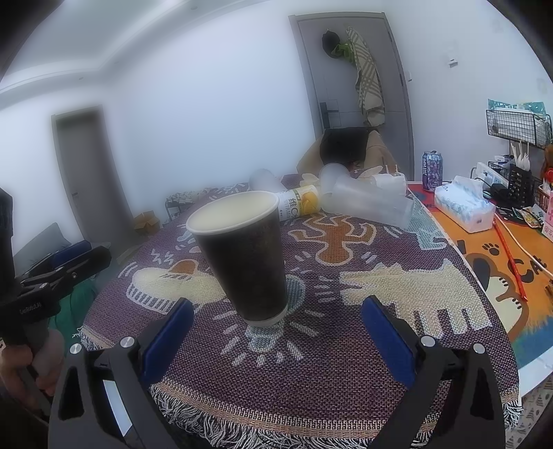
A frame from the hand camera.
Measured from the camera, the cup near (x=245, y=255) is 17.0 cm away.
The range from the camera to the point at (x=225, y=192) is 70.2 cm.
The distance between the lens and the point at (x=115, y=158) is 213.0 cm.
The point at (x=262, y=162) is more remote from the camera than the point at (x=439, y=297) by 170.2 cm.
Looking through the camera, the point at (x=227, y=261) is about 17.2 cm away.
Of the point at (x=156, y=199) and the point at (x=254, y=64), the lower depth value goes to the point at (x=254, y=64).
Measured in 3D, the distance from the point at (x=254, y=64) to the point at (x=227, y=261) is 200.9 cm.
